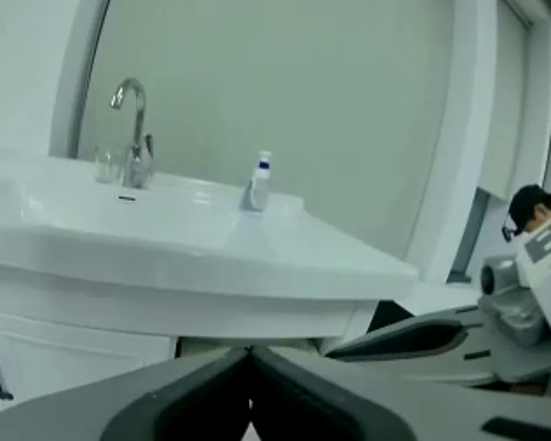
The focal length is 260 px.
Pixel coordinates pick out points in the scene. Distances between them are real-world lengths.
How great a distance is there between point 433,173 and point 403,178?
20.0 cm

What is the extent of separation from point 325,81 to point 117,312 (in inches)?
39.49

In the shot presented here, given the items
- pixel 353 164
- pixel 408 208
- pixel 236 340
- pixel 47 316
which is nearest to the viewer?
pixel 47 316

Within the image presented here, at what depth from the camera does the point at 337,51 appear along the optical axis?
3.051 ft

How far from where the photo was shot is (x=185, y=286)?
0.279 metres

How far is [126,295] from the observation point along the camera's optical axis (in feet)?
0.959

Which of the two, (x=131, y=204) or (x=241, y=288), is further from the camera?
(x=131, y=204)

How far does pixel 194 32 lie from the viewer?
29.42 inches

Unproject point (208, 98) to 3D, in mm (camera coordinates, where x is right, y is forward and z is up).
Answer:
(-219, 821, 412)

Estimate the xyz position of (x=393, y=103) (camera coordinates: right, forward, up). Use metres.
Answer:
(0.522, 1.074, 0.512)

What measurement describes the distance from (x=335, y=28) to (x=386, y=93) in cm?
34.2

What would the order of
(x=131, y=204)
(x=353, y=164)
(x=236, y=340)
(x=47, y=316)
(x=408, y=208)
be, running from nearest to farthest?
1. (x=47, y=316)
2. (x=236, y=340)
3. (x=131, y=204)
4. (x=353, y=164)
5. (x=408, y=208)

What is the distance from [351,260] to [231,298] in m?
0.194

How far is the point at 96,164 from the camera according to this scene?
0.565 meters

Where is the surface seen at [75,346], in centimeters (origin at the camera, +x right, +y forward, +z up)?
(-27.3, 28.3, -17.5)

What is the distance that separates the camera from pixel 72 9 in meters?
0.483

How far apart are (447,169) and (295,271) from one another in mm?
1212

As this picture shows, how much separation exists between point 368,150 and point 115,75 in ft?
3.266

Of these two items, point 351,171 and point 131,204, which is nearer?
point 131,204

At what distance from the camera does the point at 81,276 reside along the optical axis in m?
0.235

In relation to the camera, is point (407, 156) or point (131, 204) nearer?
point (131, 204)

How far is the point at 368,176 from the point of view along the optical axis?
111.6 centimetres

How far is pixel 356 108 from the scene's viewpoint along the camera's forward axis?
101.8 cm
